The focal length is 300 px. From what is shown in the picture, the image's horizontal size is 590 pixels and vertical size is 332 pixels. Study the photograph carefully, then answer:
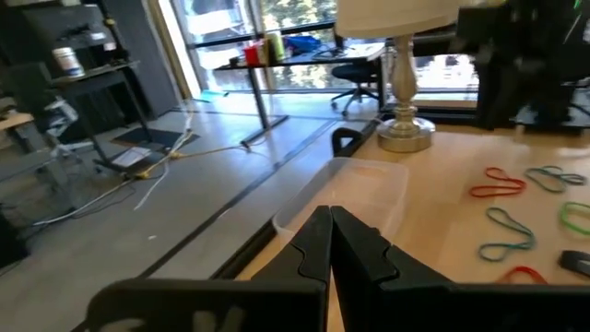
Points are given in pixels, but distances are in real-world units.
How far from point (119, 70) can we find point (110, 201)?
135.7 cm

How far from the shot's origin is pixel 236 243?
5.940 feet

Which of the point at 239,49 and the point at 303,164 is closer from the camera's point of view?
the point at 303,164

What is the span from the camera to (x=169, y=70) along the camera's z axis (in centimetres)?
468.2

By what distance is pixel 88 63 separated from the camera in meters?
3.02

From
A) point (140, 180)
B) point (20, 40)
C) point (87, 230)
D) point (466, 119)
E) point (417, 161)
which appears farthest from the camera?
point (20, 40)

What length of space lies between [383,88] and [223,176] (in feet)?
5.38

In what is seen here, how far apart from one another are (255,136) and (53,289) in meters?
2.07

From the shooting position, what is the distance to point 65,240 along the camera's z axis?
7.188ft

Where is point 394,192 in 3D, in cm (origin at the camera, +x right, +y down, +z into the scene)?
(16.9, 4.1, 52.4)

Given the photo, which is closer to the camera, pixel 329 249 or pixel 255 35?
pixel 329 249

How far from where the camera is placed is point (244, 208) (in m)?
2.12

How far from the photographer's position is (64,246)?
2124 millimetres

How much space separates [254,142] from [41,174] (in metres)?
2.15

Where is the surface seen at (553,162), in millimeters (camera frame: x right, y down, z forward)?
(456, -11, 527)

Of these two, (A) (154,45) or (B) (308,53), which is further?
(A) (154,45)

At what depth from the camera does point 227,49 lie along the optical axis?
4.42 m

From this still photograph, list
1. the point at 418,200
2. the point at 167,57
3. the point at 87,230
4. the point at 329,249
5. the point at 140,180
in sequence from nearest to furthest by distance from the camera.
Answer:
the point at 329,249 → the point at 418,200 → the point at 87,230 → the point at 140,180 → the point at 167,57

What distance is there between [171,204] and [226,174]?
51.3cm

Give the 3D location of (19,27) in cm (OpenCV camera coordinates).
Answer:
(-285.1, -145.6, 304.2)

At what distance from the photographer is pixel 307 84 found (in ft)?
13.15

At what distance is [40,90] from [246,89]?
2565 mm

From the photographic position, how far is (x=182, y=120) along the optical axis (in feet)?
14.07
